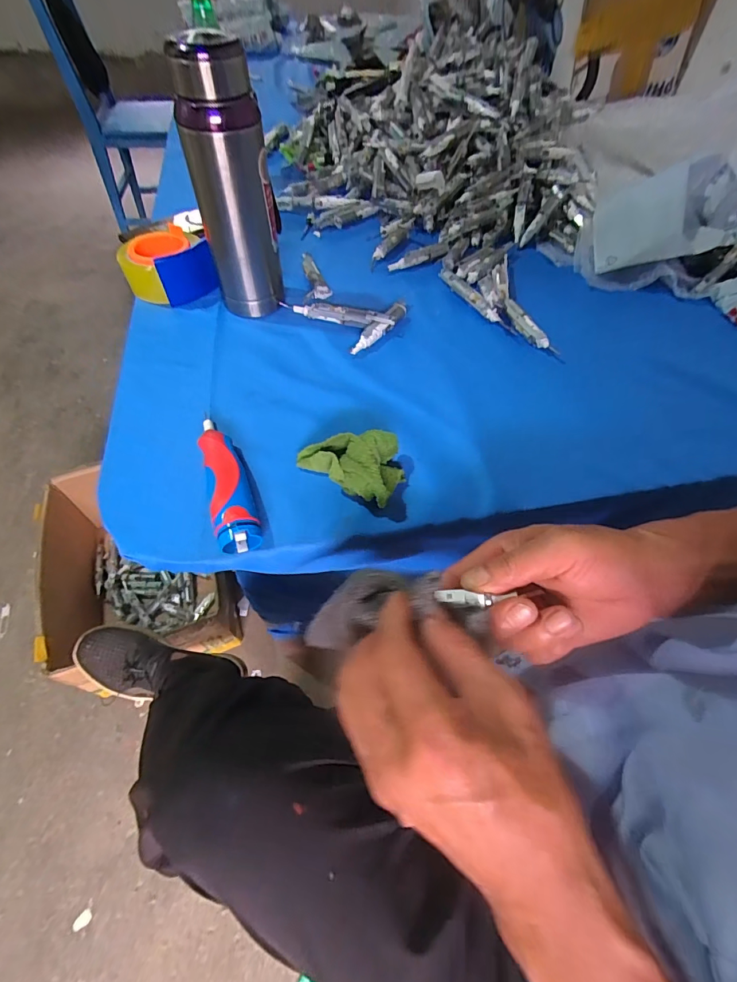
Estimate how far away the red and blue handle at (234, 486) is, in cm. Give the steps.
Edges: (210, 419), (240, 553)
Physical size ≈ 12.2 cm
Size in the image = √((240 − 210)² + (553 − 419)²) = 137 px
Focal length ≈ 410 px
Depth = focal length × physical size / size in the image = 410 × 12.2 / 137 = 36.5 cm
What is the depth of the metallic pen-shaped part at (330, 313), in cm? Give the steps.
Edges: (280, 305), (394, 324)
Physical size ≈ 14.5 cm
Size in the image = √((394 − 280)² + (324 − 305)²) = 116 px
Depth = focal length × physical size / size in the image = 410 × 14.5 / 116 = 51.2 cm
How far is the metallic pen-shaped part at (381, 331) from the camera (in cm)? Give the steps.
Edges: (350, 352), (406, 306)
Physical size ≈ 9.0 cm
Size in the image = √((406 − 350)² + (352 − 306)²) = 72 px
Depth = focal length × physical size / size in the image = 410 × 9.0 / 72 = 51.2 cm
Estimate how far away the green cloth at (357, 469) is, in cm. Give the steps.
Edges: (297, 466), (401, 467)
Physical size ≈ 9.5 cm
Size in the image = √((401 − 297)² + (467 − 466)²) = 104 px
Depth = focal length × physical size / size in the image = 410 × 9.5 / 104 = 37.5 cm
